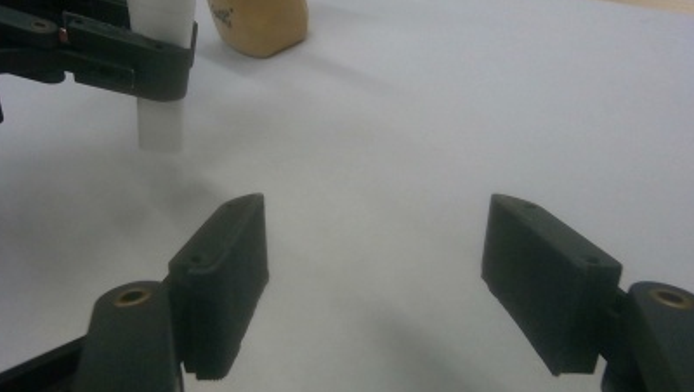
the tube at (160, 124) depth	7 inches
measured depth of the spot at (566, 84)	9 inches
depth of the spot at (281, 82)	11 inches
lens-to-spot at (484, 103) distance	9 inches
